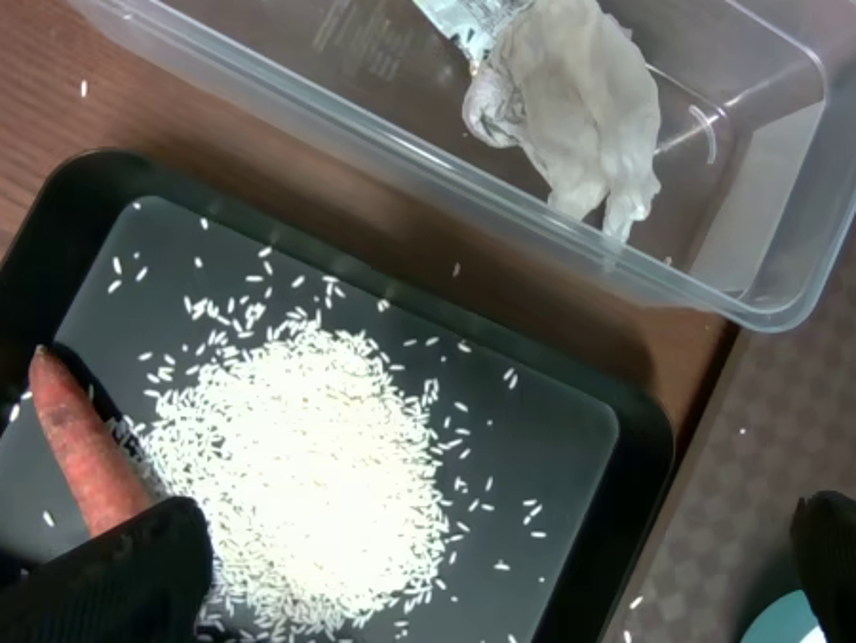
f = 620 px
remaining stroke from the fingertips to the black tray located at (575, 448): 16.7 cm
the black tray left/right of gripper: Right
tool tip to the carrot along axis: 11.5 cm
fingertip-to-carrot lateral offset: Left 15.4 cm
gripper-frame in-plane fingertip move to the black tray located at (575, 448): Right 3.8 cm; down 11.9 cm
